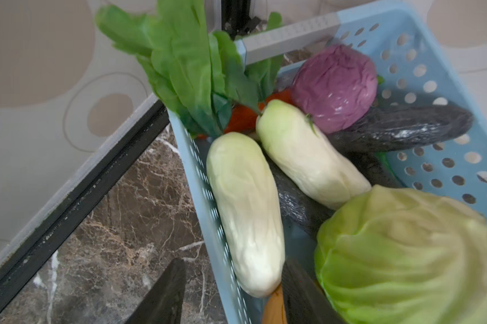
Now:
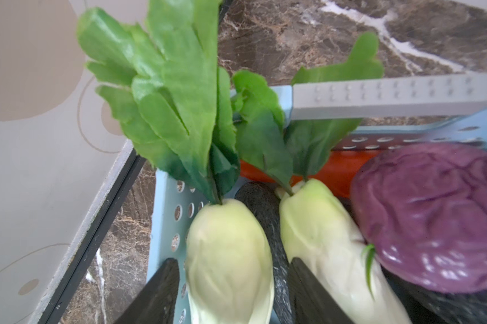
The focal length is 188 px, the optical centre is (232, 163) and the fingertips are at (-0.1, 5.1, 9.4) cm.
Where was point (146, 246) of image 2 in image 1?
[113, 254]
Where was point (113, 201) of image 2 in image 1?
[74, 202]
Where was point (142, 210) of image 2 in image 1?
[115, 217]
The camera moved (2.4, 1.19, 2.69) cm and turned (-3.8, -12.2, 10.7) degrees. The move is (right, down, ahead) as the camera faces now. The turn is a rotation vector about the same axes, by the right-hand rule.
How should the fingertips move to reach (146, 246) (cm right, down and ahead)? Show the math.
Match in image 1: (113, 254)
Lens distortion: small
Without the rotation = (113, 254) rotated by (3.8, 12.2, -10.7) degrees = (180, 246)
Shift in x = 180 − 146 = 34 px
Pixels from centre = 180 − 232 = -52 px
Depth = (focal length × move right − pixels from centre × move ahead) ÷ shift = (188 × 2.4 − (-52) × 2.69) ÷ 34 = (451.2 − (-139.88)) ÷ 34 = 591.08 ÷ 34 = 17.4 cm
Right of the camera ≈ -7.9 cm
Down from the camera ≈ 7.2 cm
From the fingertips = (right, down, depth) − fingertips = (-7.9, 7.2, 17.4) − (-0.1, 5.1, 9.4) = (-7.8, 2.1, 8.0) cm
If I closed now, would that point be between the fingertips? no
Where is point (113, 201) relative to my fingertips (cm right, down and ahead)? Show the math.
Match in image 1: (74, 202)
Lens distortion: small
Without the rotation = (74, 202) rotated by (3.8, 12.2, -10.7) degrees = (141, 206)
Shift in x = 141 − 113 = 28 px
Pixels from centre = 141 − 232 = -91 px
Depth = (focal length × move right − pixels from centre × move ahead) ÷ shift = (188 × 2.4 − (-91) × 2.69) ÷ 28 = (451.2 − (-244.79)) ÷ 28 = 695.99 ÷ 28 = 24.9 cm
Right of the camera ≈ -15.8 cm
Down from the camera ≈ 4.7 cm
From the fingertips = (right, down, depth) − fingertips = (-15.8, 4.7, 24.9) − (-0.1, 5.1, 9.4) = (-15.7, -0.4, 15.5) cm
If I closed now, would that point be between the fingertips? no
